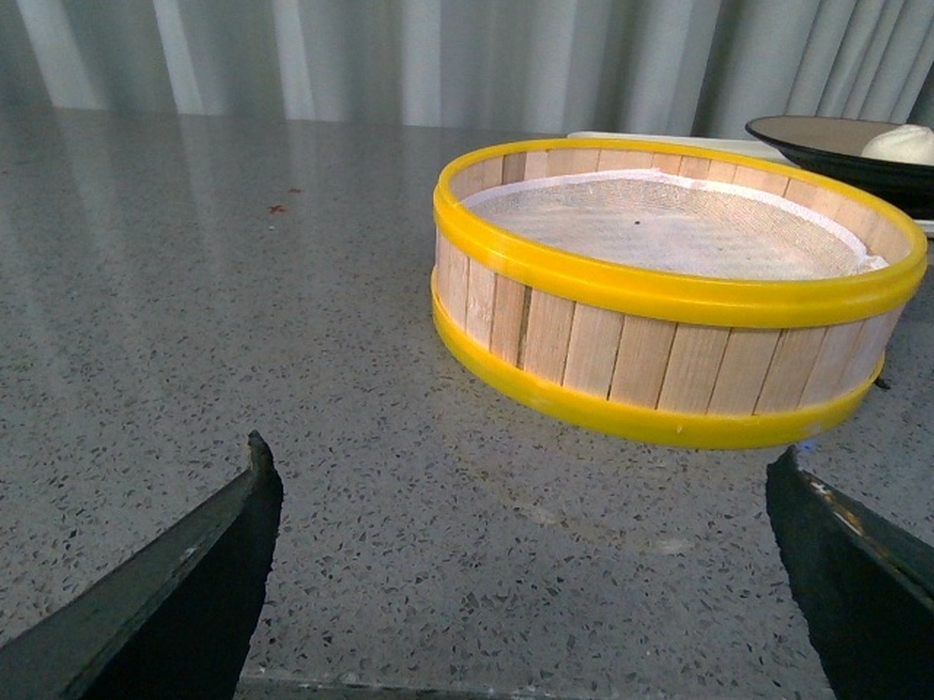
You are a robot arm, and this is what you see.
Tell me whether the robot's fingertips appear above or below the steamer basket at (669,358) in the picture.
In the picture, the robot's fingertips are below the steamer basket at (669,358).
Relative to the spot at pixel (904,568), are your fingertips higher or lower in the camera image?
The fingertips are higher in the camera image.
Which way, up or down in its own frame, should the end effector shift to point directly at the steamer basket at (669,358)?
Move the gripper down.
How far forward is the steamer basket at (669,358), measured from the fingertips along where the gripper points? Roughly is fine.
Something like 10 cm.
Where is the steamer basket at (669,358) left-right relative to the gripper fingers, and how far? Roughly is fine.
It's 6 cm to the right.
